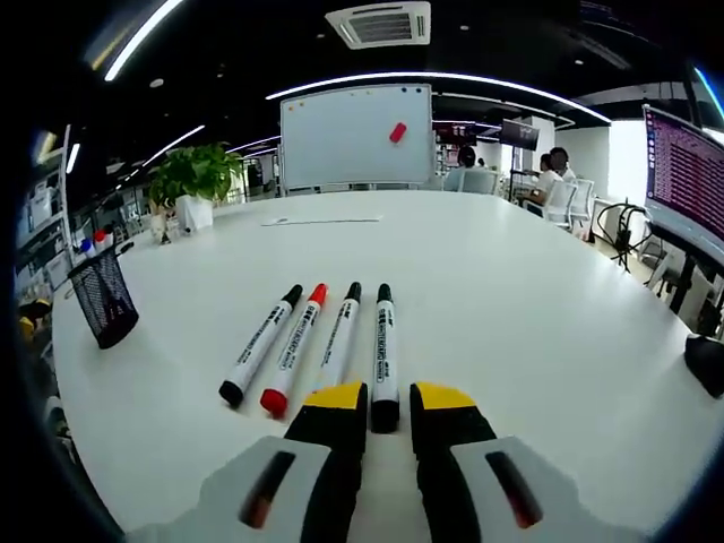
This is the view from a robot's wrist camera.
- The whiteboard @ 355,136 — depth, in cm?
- Around 116.1 cm.
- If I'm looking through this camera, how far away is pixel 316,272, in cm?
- Estimated at 27.5 cm.
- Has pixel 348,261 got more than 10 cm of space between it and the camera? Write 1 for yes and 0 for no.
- 1
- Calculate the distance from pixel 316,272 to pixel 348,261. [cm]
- The distance is about 4.5 cm.
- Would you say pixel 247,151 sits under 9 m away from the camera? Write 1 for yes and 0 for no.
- 1
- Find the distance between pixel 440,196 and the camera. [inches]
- Approximately 31.9 in.
